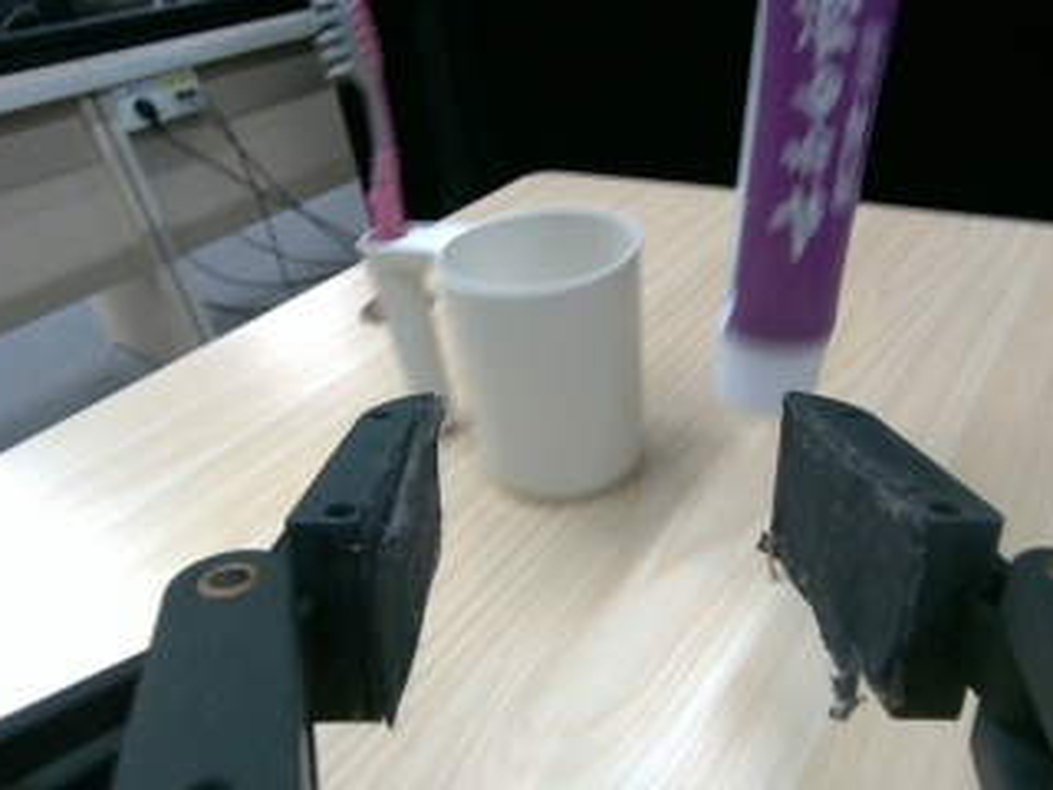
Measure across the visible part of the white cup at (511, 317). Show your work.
True span ≈ 11.3 cm
Edges: (499, 219), (535, 496)
Span in pixels = √((535 - 499)² + (496 - 219)²) = 279 px
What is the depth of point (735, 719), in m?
0.208
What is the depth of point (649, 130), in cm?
114.6
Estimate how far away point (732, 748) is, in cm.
20.1
